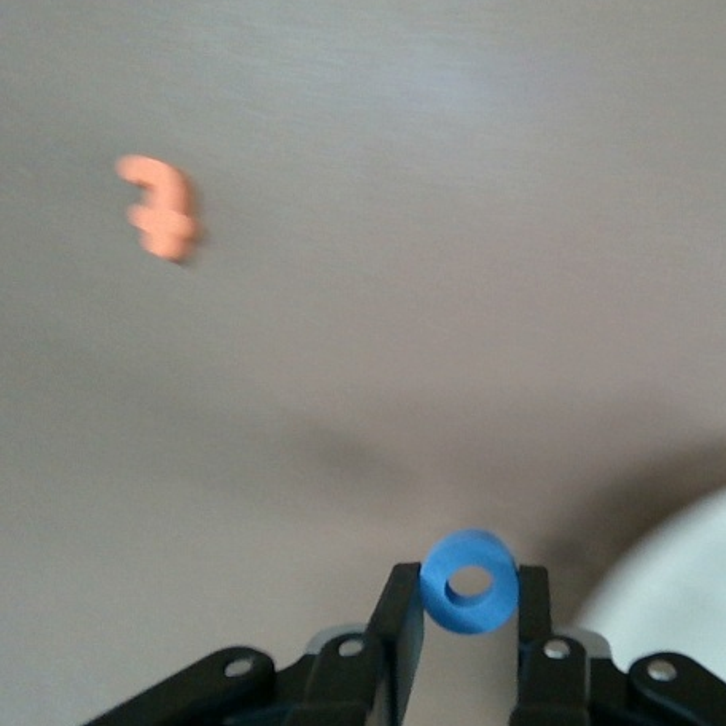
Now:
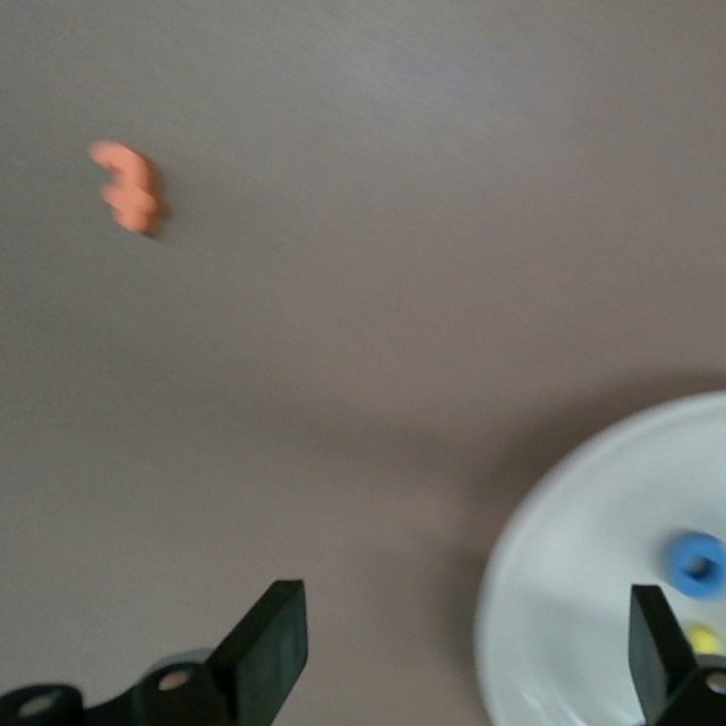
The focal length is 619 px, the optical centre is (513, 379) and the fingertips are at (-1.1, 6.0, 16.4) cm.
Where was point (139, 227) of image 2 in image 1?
[172, 255]
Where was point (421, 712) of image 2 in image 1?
out of view
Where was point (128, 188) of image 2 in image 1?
[161, 209]
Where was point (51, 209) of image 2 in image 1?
[66, 229]
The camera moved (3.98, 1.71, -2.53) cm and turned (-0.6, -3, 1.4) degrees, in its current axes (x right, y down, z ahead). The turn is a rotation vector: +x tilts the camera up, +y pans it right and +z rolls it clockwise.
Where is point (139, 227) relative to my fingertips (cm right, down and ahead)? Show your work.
In image 1: (172, 255)
Lens distortion: small
Without the rotation = (172, 255) rotated by (0.6, 3, -1.4) degrees = (210, 259)
Shift in x = 210 - 139 = 71 px
Pixels from centre = 210 - 513 = -303 px
Depth = (focal length * move right - pixels from centre * move ahead) / shift = (619 * 3.98 - (-303) * (-2.53)) / 71 = (2463.62 - 766.59) / 71 = 1697.03 / 71 = 23.9 cm
Right of the camera ≈ -14.7 cm
Down from the camera ≈ -5.9 cm
Offset = (right, down, depth) - fingertips = (-14.7, -5.9, 23.9) - (-1.1, 6.0, 16.4) = (-13.6, -11.9, 7.5) cm
Between the fingers? no
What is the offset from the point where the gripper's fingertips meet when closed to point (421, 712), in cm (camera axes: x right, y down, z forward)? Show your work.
In image 1: out of view, so can't triangulate
Depth ≈ 26.9 cm
Right of the camera ≈ -4.1 cm
Down from the camera ≈ 14.6 cm
Offset = (right, down, depth) - fingertips = (-4.1, 14.6, 26.9) - (-1.1, 6.0, 16.4) = (-3.0, 8.6, 10.5) cm
Between the fingers? no
